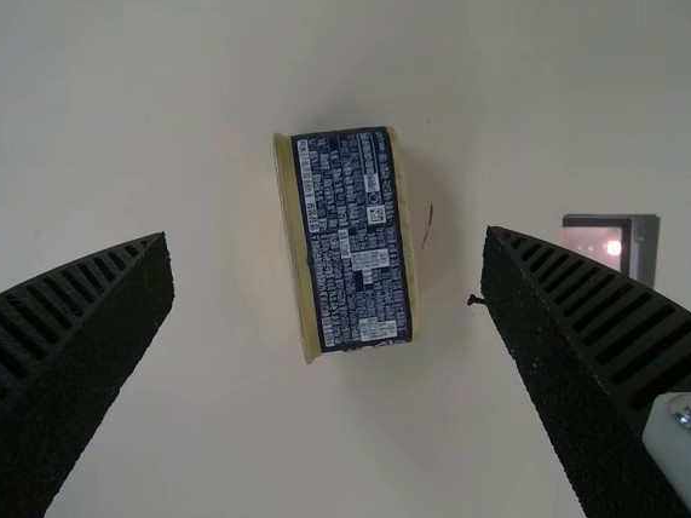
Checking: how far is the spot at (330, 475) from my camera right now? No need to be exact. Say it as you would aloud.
twenty-seven centimetres
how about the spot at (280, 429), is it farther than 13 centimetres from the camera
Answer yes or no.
yes
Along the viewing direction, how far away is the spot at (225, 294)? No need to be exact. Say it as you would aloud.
twenty-five centimetres
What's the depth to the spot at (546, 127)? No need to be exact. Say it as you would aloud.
twenty-four centimetres
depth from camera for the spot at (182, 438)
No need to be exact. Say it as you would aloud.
twenty-six centimetres
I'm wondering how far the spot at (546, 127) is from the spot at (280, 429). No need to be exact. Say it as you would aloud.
twenty-one centimetres
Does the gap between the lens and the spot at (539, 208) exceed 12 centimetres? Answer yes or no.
yes
